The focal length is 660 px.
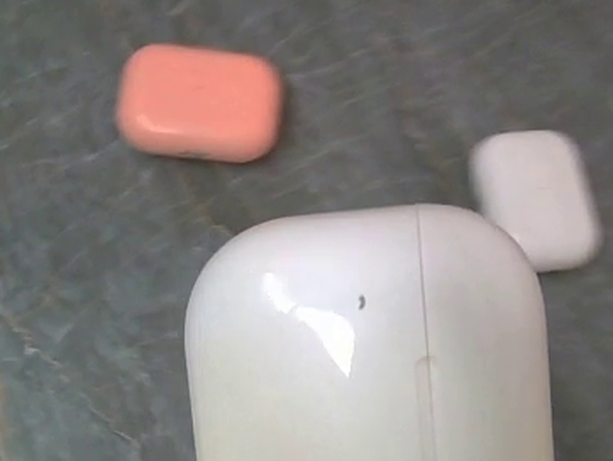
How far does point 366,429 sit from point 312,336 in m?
0.012

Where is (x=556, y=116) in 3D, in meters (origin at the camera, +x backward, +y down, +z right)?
(-0.290, -0.052, 0.113)

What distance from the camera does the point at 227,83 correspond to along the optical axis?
263 millimetres

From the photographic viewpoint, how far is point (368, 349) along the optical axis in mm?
72

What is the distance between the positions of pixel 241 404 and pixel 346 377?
0.013m

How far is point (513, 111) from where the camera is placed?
29.0 cm

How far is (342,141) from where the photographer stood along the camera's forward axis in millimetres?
279

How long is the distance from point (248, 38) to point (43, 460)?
18.4cm

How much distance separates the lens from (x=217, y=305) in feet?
0.259

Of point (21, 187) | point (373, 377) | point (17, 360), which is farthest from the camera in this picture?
point (21, 187)

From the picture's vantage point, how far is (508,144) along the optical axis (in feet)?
0.859

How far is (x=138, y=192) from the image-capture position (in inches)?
10.41

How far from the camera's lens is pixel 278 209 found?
0.265 meters

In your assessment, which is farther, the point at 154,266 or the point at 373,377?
the point at 154,266

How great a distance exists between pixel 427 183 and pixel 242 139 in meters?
0.077

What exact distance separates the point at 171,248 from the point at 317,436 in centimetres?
19.1

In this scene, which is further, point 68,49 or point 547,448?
point 68,49

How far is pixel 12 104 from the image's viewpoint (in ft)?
0.907

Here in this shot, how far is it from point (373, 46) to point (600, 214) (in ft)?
0.408

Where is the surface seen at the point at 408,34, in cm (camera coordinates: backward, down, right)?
(-30.2, -8.9, 4.7)

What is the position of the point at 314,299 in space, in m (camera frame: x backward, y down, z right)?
(-0.074, 0.008, 0.001)

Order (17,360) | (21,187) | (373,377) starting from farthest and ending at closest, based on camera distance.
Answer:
(21,187) > (17,360) > (373,377)

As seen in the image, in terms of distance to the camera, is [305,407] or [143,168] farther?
[143,168]
